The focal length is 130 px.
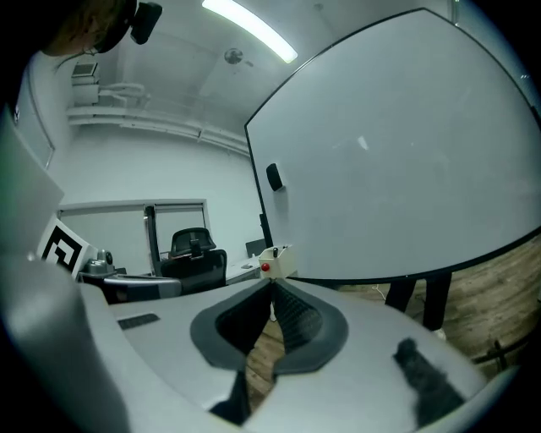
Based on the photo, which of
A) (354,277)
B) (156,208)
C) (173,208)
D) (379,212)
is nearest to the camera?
(379,212)

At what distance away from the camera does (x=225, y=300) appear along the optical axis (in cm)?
6.2

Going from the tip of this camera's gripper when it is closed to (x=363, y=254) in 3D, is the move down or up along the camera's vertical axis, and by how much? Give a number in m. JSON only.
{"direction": "down", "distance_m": 0.058}

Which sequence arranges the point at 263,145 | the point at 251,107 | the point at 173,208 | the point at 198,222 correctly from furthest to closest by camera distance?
the point at 251,107 → the point at 198,222 → the point at 173,208 → the point at 263,145

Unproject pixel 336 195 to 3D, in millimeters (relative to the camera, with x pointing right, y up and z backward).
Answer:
(198, 64, -363)

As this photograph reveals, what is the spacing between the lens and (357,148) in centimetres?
30.0

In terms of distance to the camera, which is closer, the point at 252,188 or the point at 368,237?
the point at 368,237

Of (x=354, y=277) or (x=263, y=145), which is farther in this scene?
(x=263, y=145)

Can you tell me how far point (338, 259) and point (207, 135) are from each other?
7.911 ft

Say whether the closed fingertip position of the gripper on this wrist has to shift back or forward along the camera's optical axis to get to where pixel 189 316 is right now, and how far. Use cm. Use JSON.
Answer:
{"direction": "back", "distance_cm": 6.4}

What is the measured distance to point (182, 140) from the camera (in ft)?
5.60

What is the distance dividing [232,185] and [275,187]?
6.524 ft

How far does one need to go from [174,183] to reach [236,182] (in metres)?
1.10

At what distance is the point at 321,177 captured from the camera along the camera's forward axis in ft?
1.28

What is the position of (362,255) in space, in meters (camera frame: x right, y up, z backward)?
(0.263, -0.114, -0.319)

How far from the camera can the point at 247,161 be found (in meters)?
2.70

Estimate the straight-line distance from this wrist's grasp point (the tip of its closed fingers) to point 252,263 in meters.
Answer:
1.54

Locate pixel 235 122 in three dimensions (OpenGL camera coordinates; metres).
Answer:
(-0.805, 2.080, -2.381)

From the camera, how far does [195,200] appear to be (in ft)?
5.82

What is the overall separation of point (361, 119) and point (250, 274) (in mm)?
1419

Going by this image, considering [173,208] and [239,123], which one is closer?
[173,208]

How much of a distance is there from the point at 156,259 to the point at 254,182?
2231 mm

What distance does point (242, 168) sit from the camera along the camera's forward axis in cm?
254.9

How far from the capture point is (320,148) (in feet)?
1.25

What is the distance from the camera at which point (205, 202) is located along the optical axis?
6.182 ft

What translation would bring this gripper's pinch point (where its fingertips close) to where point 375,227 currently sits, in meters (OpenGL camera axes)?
(0.288, 0.025, -0.183)

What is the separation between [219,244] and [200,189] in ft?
3.04
